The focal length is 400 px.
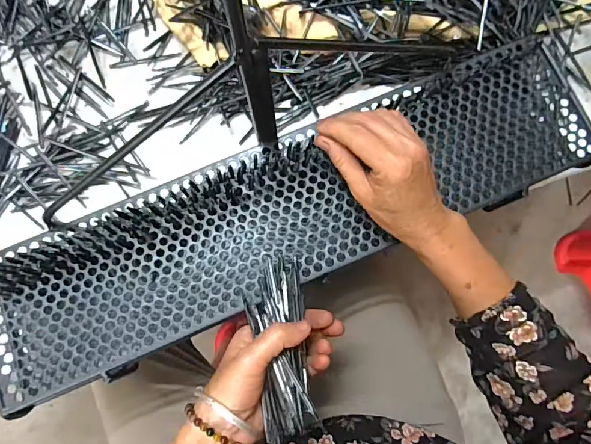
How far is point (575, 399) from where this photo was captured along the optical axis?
12.11 inches

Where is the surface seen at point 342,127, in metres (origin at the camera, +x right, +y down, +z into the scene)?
(0.038, -0.077, 0.330)

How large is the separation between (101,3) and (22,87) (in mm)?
147

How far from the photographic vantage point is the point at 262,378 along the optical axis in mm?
313

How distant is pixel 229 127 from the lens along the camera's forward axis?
484mm

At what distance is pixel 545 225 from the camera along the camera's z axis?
112.6 centimetres

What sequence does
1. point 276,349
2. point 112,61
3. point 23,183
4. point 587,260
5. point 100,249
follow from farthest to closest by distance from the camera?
1. point 587,260
2. point 112,61
3. point 23,183
4. point 100,249
5. point 276,349

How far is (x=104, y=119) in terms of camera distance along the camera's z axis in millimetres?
486

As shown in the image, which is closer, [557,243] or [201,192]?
[201,192]

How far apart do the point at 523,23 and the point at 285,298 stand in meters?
0.443

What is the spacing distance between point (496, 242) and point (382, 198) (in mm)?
936

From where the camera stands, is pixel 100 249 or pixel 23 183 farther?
pixel 23 183

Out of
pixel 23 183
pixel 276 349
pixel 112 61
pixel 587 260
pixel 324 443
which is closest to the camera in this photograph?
pixel 276 349

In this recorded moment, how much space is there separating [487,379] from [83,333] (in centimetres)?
35.7

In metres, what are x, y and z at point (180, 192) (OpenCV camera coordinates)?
(-0.109, -0.028, 0.380)

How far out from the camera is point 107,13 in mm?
512

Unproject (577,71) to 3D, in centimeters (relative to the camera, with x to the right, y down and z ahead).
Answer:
(35.0, -18.7, 50.6)

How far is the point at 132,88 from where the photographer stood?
0.494m

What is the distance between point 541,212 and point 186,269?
1090 millimetres

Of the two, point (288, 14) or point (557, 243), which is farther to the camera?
point (557, 243)

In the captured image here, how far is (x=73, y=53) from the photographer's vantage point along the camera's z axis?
49.8 cm

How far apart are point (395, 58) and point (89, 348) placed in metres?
0.448

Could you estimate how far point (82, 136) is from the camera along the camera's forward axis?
1.580ft
